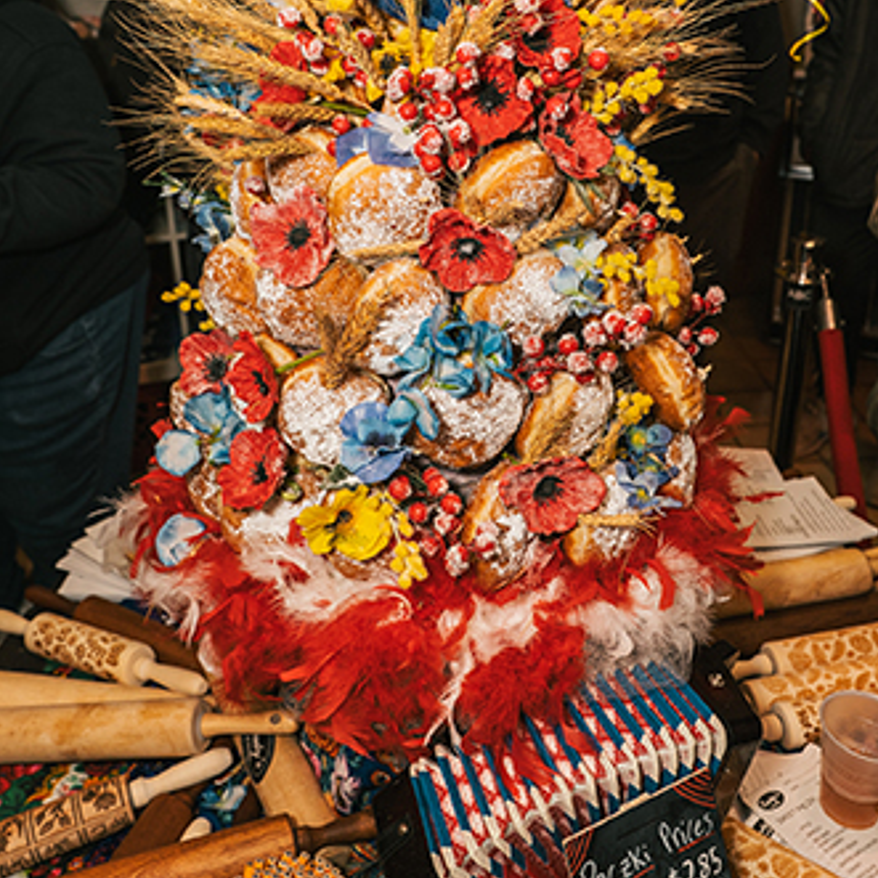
Give me the width of the red feather boa, please. Use millimeters. Answer in a sentence.
Answer: The real width of the red feather boa is roughly 128 millimeters.
